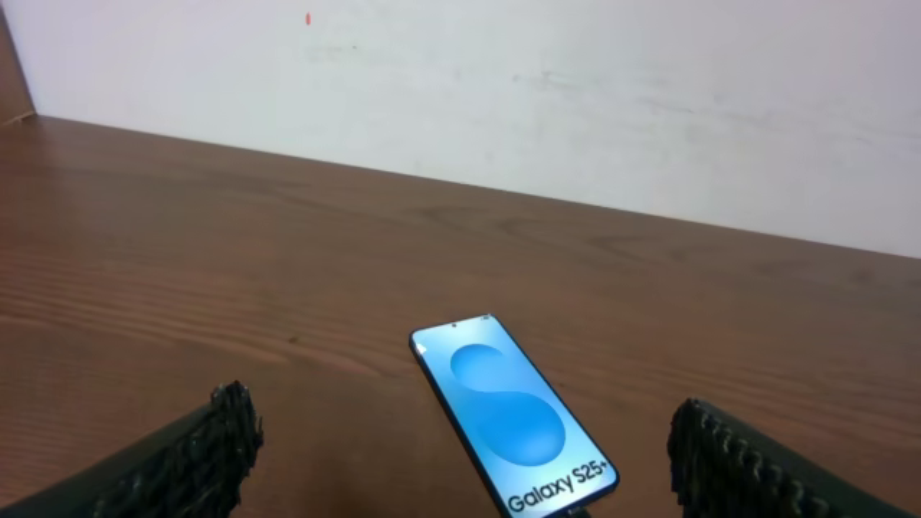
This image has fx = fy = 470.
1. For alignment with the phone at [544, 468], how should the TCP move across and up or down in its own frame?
right by 46 mm; down by 153 mm
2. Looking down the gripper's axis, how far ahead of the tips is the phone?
117 mm
